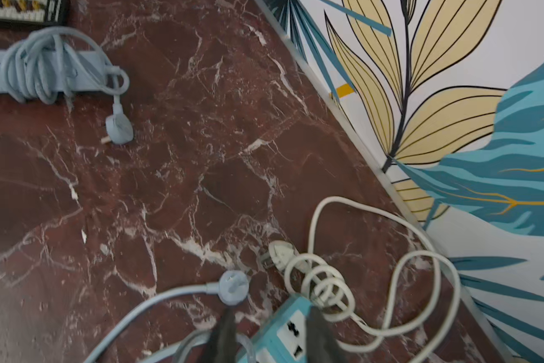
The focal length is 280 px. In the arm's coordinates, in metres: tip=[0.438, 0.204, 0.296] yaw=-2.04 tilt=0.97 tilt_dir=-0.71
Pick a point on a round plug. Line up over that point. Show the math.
Round plug: at (232, 286)
Spot straight below the gripper: (192, 315)
Gap right in the image ≈ 0.041 m
Gap up in the image ≈ 0.029 m
Image right, in the arm's axes = (cos(yaw), sin(yaw)) = (cos(-2.04), sin(-2.04)) = (-0.452, -0.892)
Image up, in the arm's axes = (-sin(yaw), cos(yaw)) = (0.892, -0.452)
Move = gap right · image right + gap up · image up = 0.041 · (-0.452, -0.892) + 0.029 · (0.892, -0.452) = (0.007, -0.050) m
Goal = tip + move = (0.438, 0.204) + (0.007, -0.050) = (0.445, 0.154) m
Length of the move = √(0.007² + (-0.050)²) = 0.050 m
Already lined up (within 0.02 m)? 0.050 ≥ 0.02, so no
